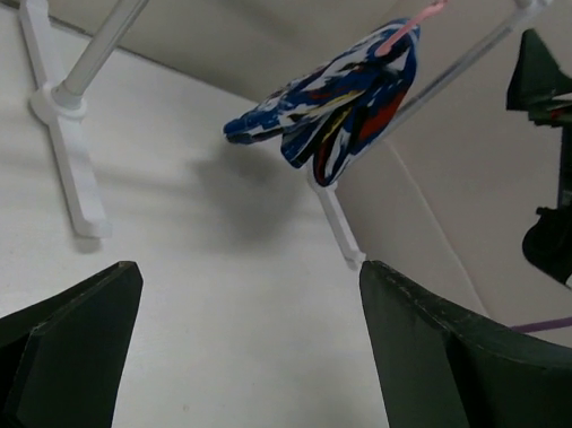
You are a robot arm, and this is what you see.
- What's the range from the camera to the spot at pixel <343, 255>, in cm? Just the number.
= 81.8
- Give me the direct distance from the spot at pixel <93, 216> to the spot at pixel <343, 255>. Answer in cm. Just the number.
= 48.2
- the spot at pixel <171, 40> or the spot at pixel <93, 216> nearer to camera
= spot at pixel <93, 216>
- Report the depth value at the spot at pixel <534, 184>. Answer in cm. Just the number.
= 73.6
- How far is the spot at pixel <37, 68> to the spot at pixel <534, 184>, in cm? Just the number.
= 75.0
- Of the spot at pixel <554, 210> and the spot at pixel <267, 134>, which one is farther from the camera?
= spot at pixel <267, 134>
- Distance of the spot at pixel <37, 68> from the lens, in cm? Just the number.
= 52.7
